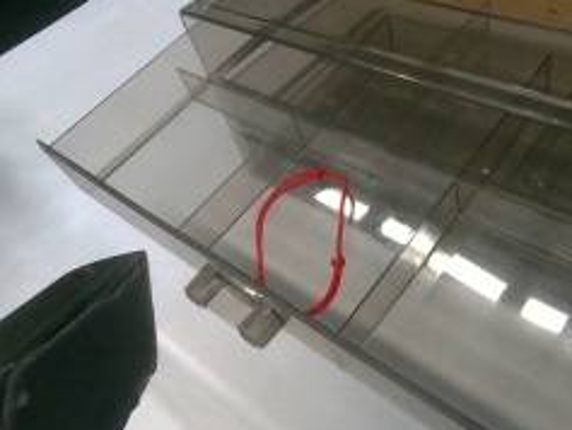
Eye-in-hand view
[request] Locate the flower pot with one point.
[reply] The camera can't see the flower pot from here.
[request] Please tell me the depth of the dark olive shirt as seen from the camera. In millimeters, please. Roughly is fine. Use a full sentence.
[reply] I don't see the dark olive shirt anywhere in the frame.
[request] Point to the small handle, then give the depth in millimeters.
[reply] (235, 305), 159 mm
